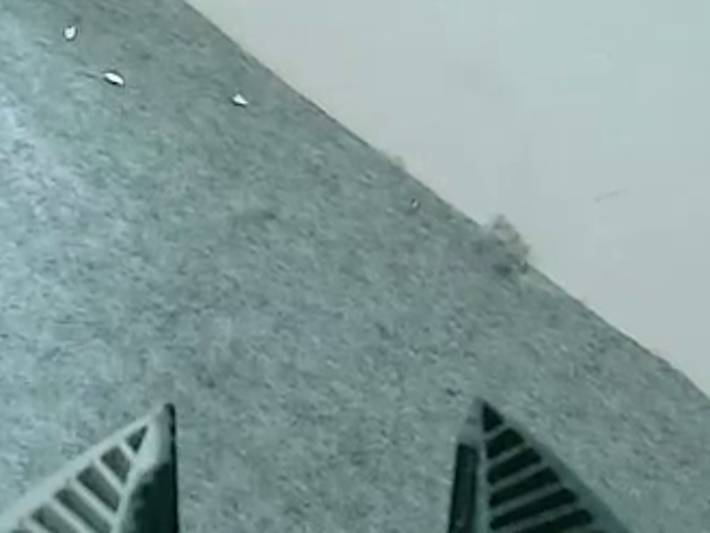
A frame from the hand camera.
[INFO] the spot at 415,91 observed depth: 56.6 centimetres.
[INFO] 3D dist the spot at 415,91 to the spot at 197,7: 17.0 centimetres.
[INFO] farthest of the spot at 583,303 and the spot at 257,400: The spot at 583,303.
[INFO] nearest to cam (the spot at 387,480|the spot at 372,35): The spot at 387,480.
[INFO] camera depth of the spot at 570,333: 51.7 centimetres.
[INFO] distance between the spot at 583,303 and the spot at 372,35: 19.4 centimetres.
